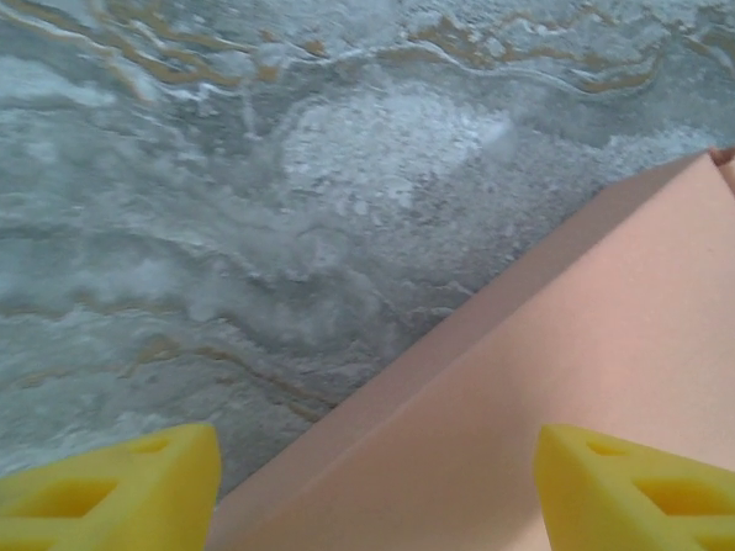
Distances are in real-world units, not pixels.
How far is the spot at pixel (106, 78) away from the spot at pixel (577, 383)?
Roughly 137 mm.
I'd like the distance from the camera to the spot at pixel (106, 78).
Depth: 123 mm.
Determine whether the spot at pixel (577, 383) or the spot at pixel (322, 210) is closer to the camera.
Pretty sure it's the spot at pixel (577, 383).
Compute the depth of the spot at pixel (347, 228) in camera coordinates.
Its depth is about 135 mm.
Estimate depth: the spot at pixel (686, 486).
Its depth is about 69 mm.
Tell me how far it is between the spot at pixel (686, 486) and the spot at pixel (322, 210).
Close to 100 mm.
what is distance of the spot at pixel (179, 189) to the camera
Around 126 mm.
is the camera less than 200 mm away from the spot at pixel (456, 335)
yes
